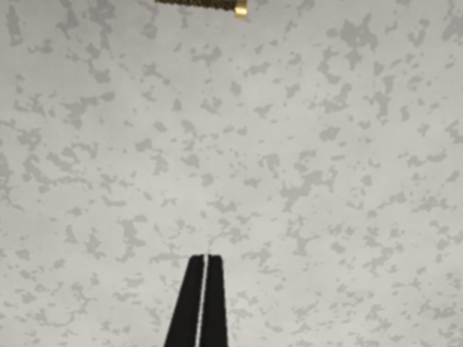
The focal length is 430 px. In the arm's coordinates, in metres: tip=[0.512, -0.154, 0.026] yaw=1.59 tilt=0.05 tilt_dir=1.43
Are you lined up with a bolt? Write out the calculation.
Bolt: at (204, 3)
Going straight down, the gripper lands at: (212, 114)
Gap right in the image ≈ -0.001 m
Gap up in the image ≈ 0.052 m
Image right, in the arm's axes = (cos(yaw), sin(yaw)) = (cos(1.59), sin(1.59)) = (-0.019, 1.000)
Image up, in the arm's axes = (-sin(yaw), cos(yaw)) = (-1.000, -0.019)
Move = gap right × image right + gap up × image up = -0.001 × (-0.019, 1.000) + 0.052 × (-1.000, -0.019) = (-0.052, -0.002) m
Target = tip + move = (0.512, -0.154) + (-0.052, -0.002) = (0.460, -0.156) m
Length of the move = √((-0.052)² + (-0.002)²) = 0.052 m
Lined up (within 0.02 m)? 0.052 ≥ 0.02, so no
